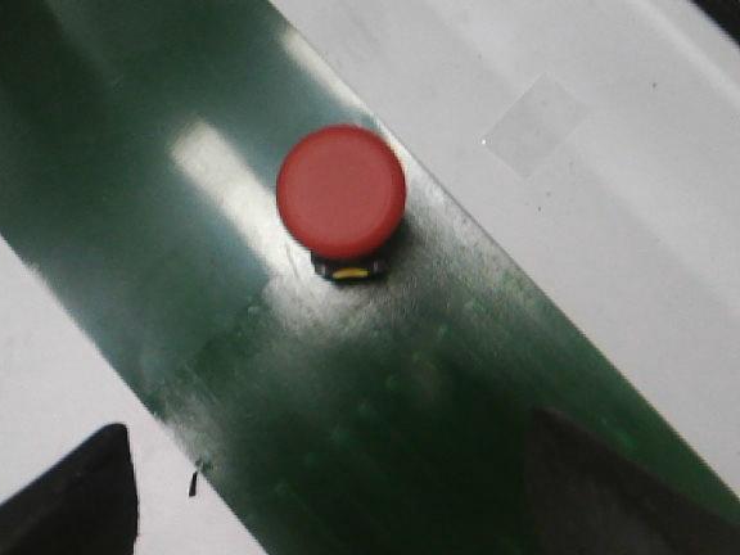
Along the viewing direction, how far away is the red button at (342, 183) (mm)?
roughly 196 mm

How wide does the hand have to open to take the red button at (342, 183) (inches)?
roughly 1.6 in

